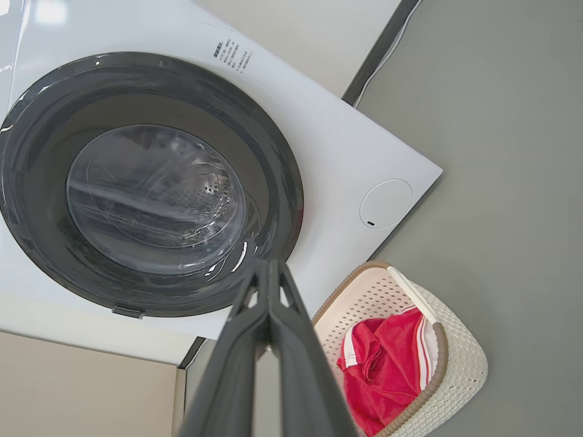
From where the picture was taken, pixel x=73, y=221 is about 48.8 centimeters away.
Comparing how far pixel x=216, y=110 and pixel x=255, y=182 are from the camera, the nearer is pixel x=216, y=110.
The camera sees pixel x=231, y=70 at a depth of 41.2 centimeters.
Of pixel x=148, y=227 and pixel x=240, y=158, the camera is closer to pixel x=240, y=158.
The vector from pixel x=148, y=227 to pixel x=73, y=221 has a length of 12.6 centimeters.
